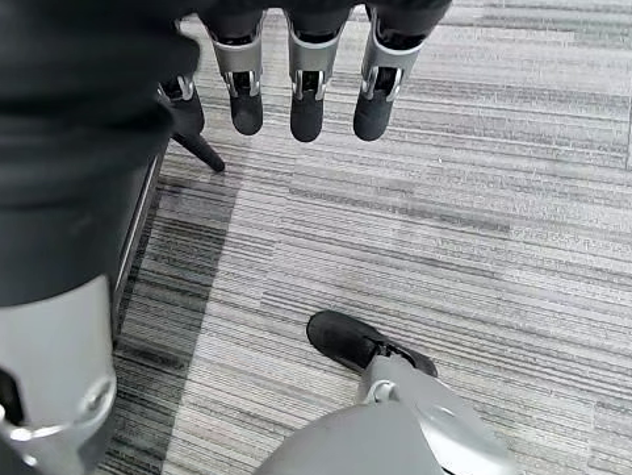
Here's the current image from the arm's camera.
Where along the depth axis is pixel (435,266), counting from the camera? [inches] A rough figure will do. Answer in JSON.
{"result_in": 23}
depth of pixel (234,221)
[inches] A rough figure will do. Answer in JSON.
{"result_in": 26}
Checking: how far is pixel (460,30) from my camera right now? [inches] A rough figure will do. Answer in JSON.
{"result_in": 26}
